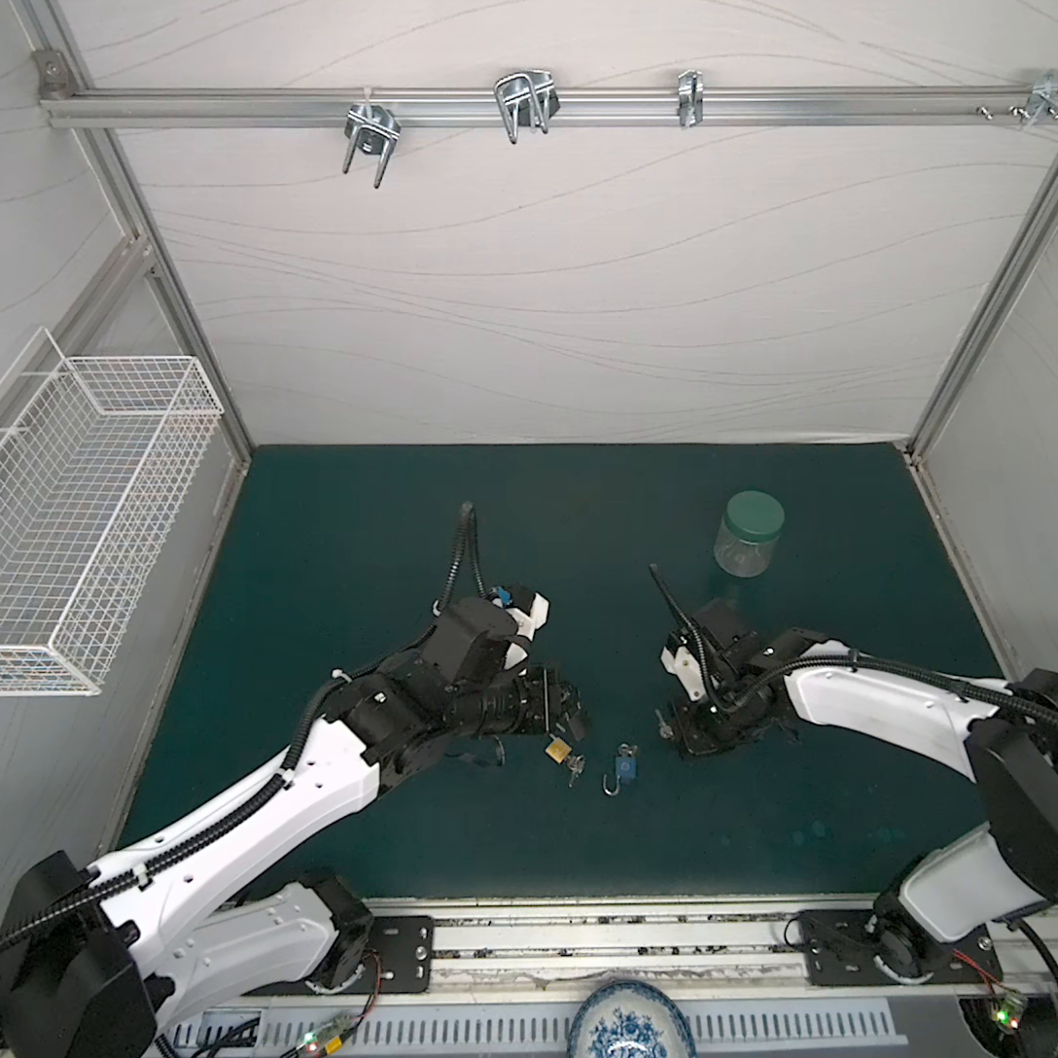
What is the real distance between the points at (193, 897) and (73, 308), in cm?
70.7
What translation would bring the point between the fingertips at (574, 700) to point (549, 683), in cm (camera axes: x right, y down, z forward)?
-2.5, -4.1, -9.3
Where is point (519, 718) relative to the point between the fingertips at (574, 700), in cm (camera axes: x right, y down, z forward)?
-5.4, -0.9, -9.6
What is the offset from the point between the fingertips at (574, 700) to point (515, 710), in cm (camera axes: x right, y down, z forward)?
-5.7, -1.7, -10.0
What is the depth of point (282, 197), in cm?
93.2
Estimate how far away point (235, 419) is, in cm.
119.8
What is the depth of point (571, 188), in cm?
91.6
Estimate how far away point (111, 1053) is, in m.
0.414
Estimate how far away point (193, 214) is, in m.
0.947
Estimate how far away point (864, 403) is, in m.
1.205
